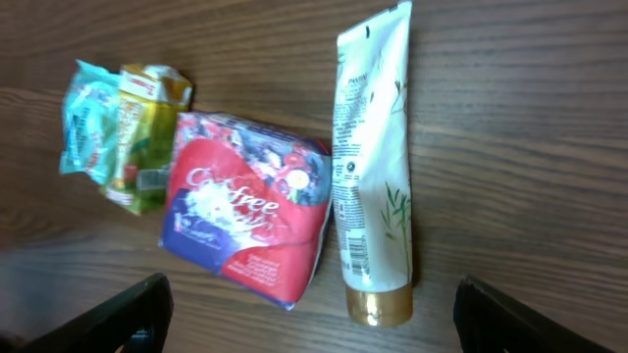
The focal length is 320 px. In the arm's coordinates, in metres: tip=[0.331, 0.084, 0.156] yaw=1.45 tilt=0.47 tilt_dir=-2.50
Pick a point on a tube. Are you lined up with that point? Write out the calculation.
Tube: pixel (371, 173)
Going straight down, the gripper lands at: (373, 212)
Offset right in the image: about -0.002 m
Offset up in the image: about 0.026 m
Image right, in the arm's axes = (cos(yaw), sin(yaw)) = (cos(1.45), sin(1.45)) = (0.121, 0.993)
Image up, in the arm's axes = (-sin(yaw), cos(yaw)) = (-0.993, 0.121)
Move = offset right * image right + offset up * image up = -0.002 * (0.121, 0.993) + 0.026 * (-0.993, 0.121) = (-0.026, 0.001) m
New position = tip + move = (0.331, 0.084) + (-0.026, 0.001) = (0.305, 0.085) m
Distance to move = sqrt((-0.026)^2 + 0.001^2) = 0.026 m
Lined up (within 0.02 m)? 0.026 >= 0.02, so no
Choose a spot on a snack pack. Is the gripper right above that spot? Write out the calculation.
Snack pack: pixel (247, 214)
Going straight down, the gripper lands at: (373, 212)
Offset right in the image: about -0.085 m
Offset up in the image: about -0.004 m
Image right, in the arm's axes = (cos(yaw), sin(yaw)) = (cos(1.45), sin(1.45)) = (0.121, 0.993)
Image up, in the arm's axes = (-sin(yaw), cos(yaw)) = (-0.993, 0.121)
Move = offset right * image right + offset up * image up = -0.085 * (0.121, 0.993) + (-0.004) * (-0.993, 0.121) = (-0.006, -0.085) m
New position = tip + move = (0.331, 0.084) + (-0.006, -0.085) = (0.325, -0.001) m
Distance to move = sqrt((-0.006)^2 + (-0.085)^2) = 0.085 m
Lined up (within 0.02 m)? 0.085 >= 0.02, so no
